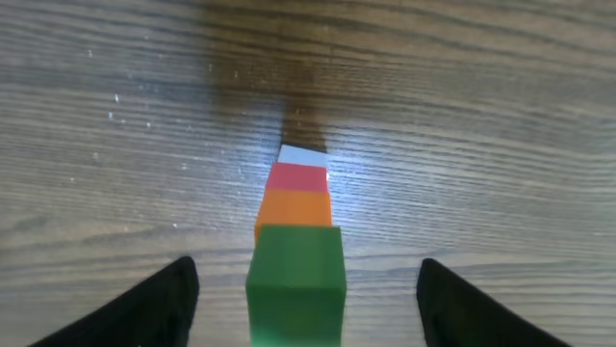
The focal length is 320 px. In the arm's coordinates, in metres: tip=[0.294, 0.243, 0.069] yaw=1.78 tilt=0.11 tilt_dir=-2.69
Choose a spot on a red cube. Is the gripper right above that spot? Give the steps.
Red cube: at (299, 178)
Spot straight below the gripper: (307, 273)
Offset right in the picture ~ -0.006 m
Offset up in the picture ~ 0.012 m
Picture right, in the arm's axes = (cos(yaw), sin(yaw)) = (cos(1.78), sin(1.78)) = (-0.208, 0.978)
Picture up, in the arm's axes = (-sin(yaw), cos(yaw)) = (-0.978, -0.208)
Move = offset right * picture right + offset up * picture up = -0.006 * (-0.208, 0.978) + 0.012 * (-0.978, -0.208) = (-0.010, -0.008) m
Goal = tip + move = (0.294, 0.243) + (-0.010, -0.008) = (0.284, 0.235) m
Distance to move = sqrt((-0.010)**2 + (-0.008)**2) = 0.013 m
Lined up (within 0.02 m)? 0.013 < 0.02, so yes
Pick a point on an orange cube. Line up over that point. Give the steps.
Orange cube: at (296, 207)
Spot straight below the gripper: (307, 273)
Offset right in the picture ~ -0.005 m
Offset up in the picture ~ 0.009 m
Picture right, in the arm's axes = (cos(yaw), sin(yaw)) = (cos(1.78), sin(1.78)) = (-0.208, 0.978)
Picture up, in the arm's axes = (-sin(yaw), cos(yaw)) = (-0.978, -0.208)
Move = offset right * picture right + offset up * picture up = -0.005 * (-0.208, 0.978) + 0.009 * (-0.978, -0.208) = (-0.008, -0.007) m
Goal = tip + move = (0.294, 0.243) + (-0.008, -0.007) = (0.286, 0.236) m
Distance to move = sqrt((-0.008)**2 + (-0.007)**2) = 0.011 m
Lined up to begin with (within 0.02 m)? 0.011 < 0.02, so yes
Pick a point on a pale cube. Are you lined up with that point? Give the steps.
Pale cube: at (303, 155)
Spot straight below the gripper: (307, 273)
Offset right in the picture ~ -0.006 m
Offset up in the picture ~ 0.011 m
Picture right, in the arm's axes = (cos(yaw), sin(yaw)) = (cos(1.78), sin(1.78)) = (-0.208, 0.978)
Picture up, in the arm's axes = (-sin(yaw), cos(yaw)) = (-0.978, -0.208)
Move = offset right * picture right + offset up * picture up = -0.006 * (-0.208, 0.978) + 0.011 * (-0.978, -0.208) = (-0.010, -0.008) m
Goal = tip + move = (0.294, 0.243) + (-0.010, -0.008) = (0.284, 0.235) m
Distance to move = sqrt((-0.010)**2 + (-0.008)**2) = 0.013 m
Lined up (within 0.02 m)? 0.013 < 0.02, so yes
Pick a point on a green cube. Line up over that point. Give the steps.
Green cube: at (296, 275)
Spot straight below the gripper: (307, 273)
Offset right in the picture ~ -0.003 m
Offset up in the picture ~ 0.006 m
Picture right, in the arm's axes = (cos(yaw), sin(yaw)) = (cos(1.78), sin(1.78)) = (-0.208, 0.978)
Picture up, in the arm's axes = (-sin(yaw), cos(yaw)) = (-0.978, -0.208)
Move = offset right * picture right + offset up * picture up = -0.003 * (-0.208, 0.978) + 0.006 * (-0.978, -0.208) = (-0.005, -0.004) m
Goal = tip + move = (0.294, 0.243) + (-0.005, -0.004) = (0.289, 0.239) m
Distance to move = sqrt((-0.005)**2 + (-0.004)**2) = 0.006 m
Lined up to begin with (within 0.02 m)? 0.006 < 0.02, so yes
